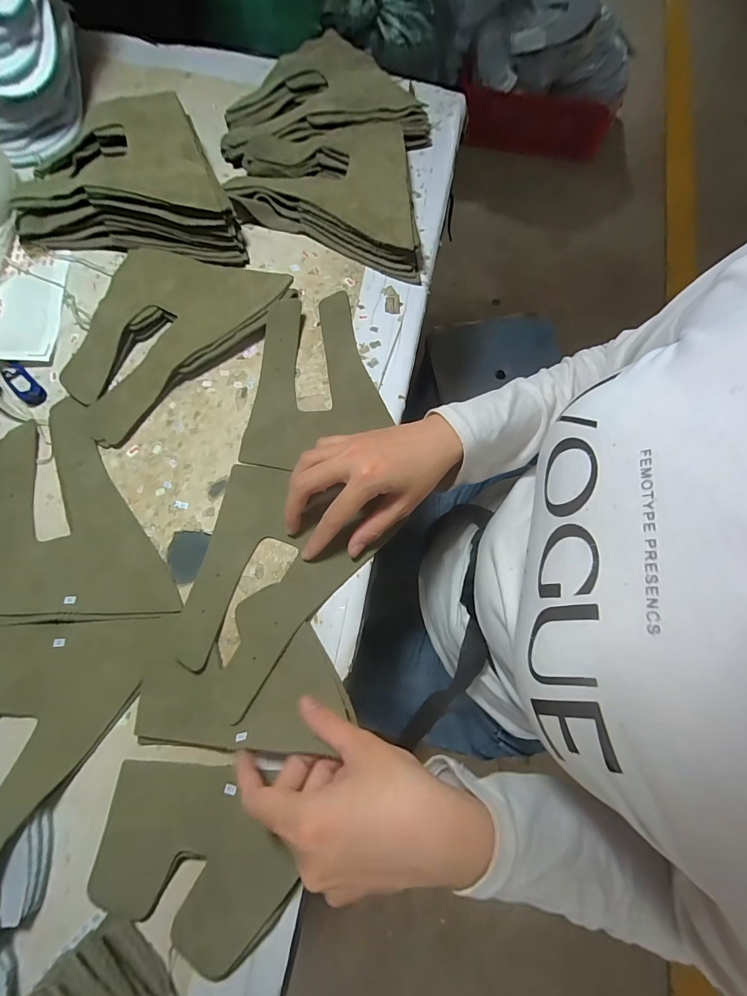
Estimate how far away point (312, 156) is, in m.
0.401
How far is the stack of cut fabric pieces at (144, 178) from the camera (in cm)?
38.9
